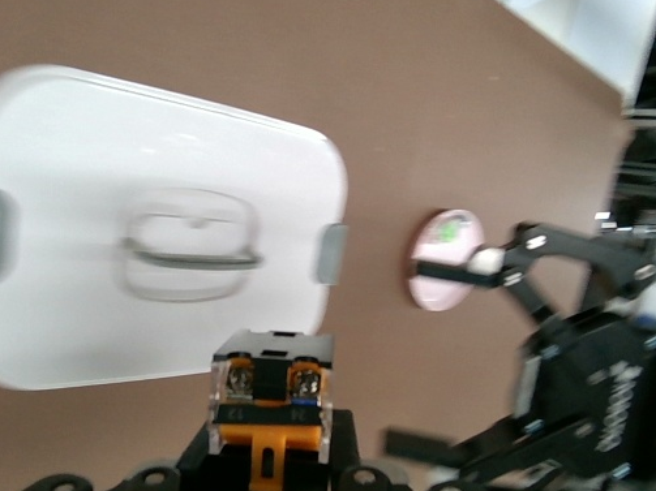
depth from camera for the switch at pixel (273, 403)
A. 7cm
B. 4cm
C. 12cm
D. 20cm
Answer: C. 12cm
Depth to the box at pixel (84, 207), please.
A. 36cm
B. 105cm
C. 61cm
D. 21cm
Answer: A. 36cm
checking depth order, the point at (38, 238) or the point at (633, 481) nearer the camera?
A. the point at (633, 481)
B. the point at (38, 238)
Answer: A. the point at (633, 481)
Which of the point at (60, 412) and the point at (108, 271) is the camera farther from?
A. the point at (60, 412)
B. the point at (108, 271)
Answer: A. the point at (60, 412)
